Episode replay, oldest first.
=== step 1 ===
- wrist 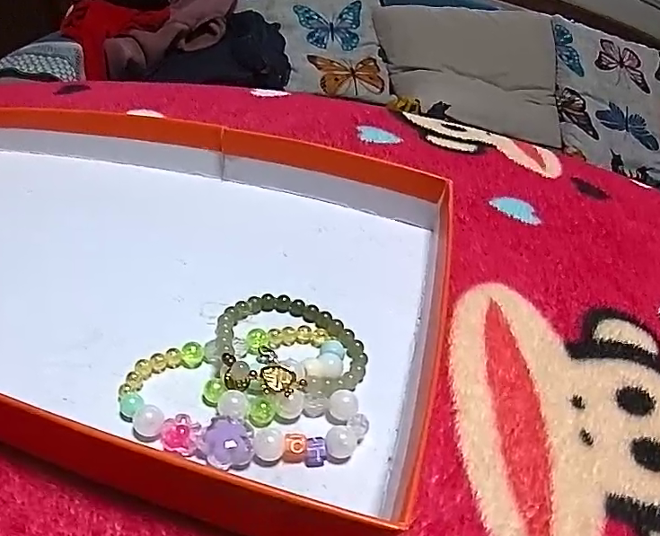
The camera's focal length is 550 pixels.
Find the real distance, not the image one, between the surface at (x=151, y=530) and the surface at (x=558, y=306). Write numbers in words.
twenty centimetres
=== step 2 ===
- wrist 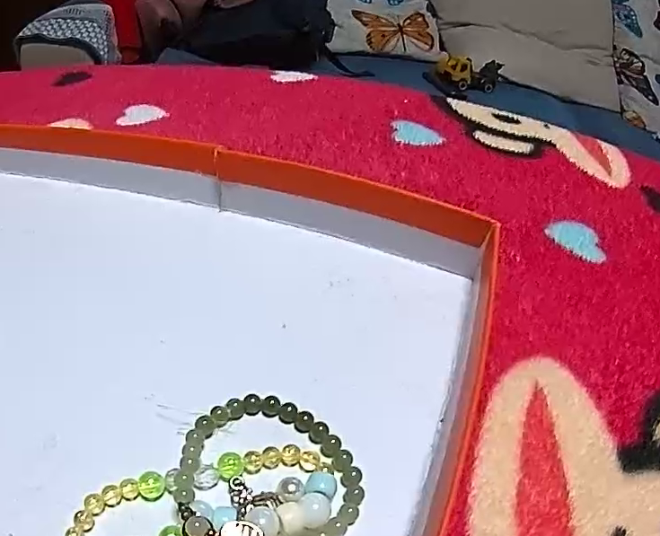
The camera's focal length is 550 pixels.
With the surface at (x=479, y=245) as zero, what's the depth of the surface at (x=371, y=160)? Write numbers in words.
eight centimetres
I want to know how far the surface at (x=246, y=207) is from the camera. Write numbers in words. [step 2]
twenty-three centimetres
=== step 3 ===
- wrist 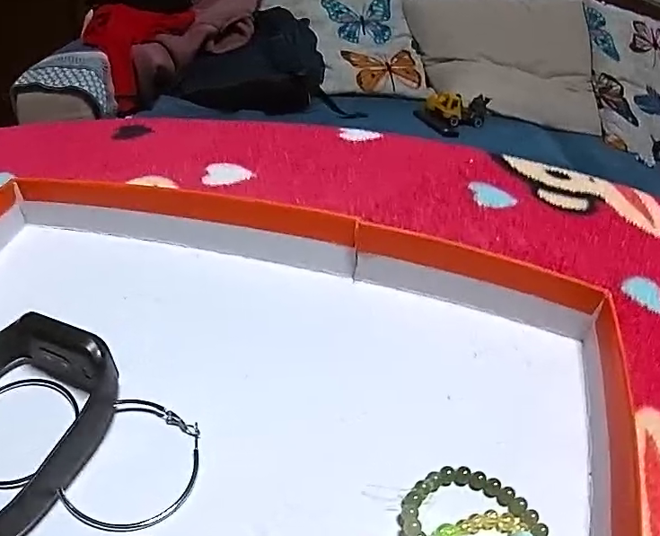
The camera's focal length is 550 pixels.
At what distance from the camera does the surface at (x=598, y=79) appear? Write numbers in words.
one hundred fifty-two centimetres
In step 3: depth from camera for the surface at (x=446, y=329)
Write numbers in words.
twenty-three centimetres
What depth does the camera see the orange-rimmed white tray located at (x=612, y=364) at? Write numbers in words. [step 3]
twenty centimetres
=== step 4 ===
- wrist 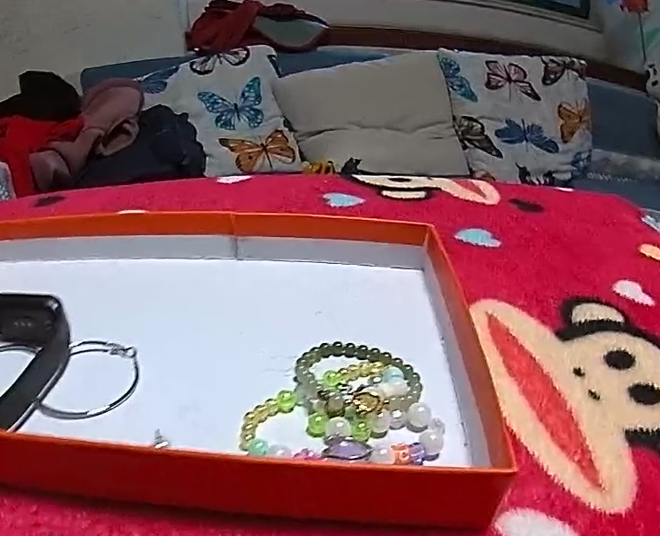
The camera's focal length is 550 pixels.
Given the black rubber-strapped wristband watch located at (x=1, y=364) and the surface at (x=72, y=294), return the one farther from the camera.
the surface at (x=72, y=294)
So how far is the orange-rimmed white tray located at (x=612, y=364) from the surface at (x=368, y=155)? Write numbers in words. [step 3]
twenty-two centimetres
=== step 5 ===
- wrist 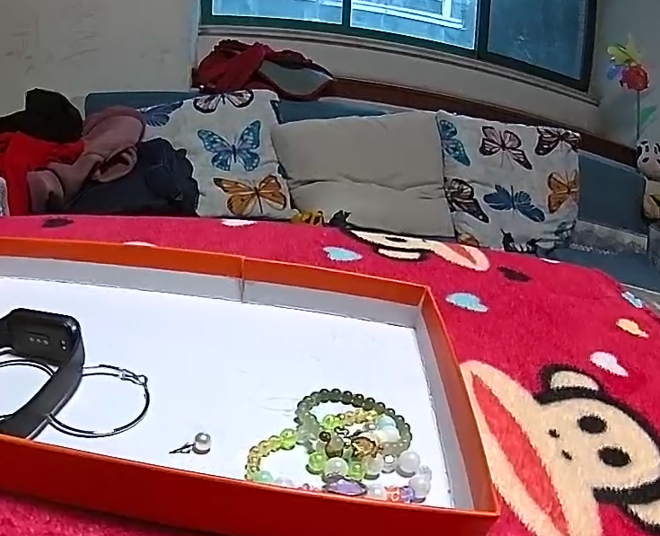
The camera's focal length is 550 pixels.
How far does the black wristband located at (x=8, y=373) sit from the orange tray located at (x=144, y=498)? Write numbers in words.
twelve centimetres
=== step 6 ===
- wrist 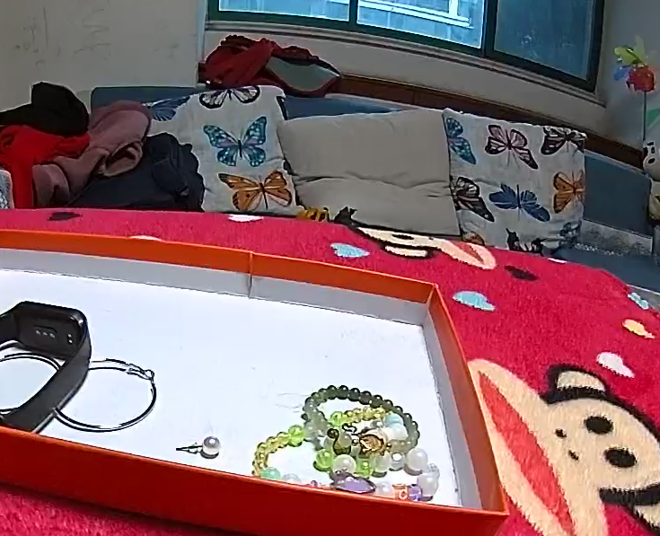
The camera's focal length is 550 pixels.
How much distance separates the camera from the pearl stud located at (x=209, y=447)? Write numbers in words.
twenty-one centimetres
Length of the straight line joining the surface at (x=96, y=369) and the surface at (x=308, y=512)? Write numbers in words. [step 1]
nine centimetres
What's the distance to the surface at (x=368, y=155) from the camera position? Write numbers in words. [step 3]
thirty-seven centimetres
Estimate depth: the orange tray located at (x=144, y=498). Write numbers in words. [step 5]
seventeen centimetres
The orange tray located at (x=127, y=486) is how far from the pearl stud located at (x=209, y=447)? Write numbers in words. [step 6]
five centimetres
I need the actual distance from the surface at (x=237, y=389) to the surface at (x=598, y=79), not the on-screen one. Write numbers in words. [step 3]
one hundred seventy-three centimetres
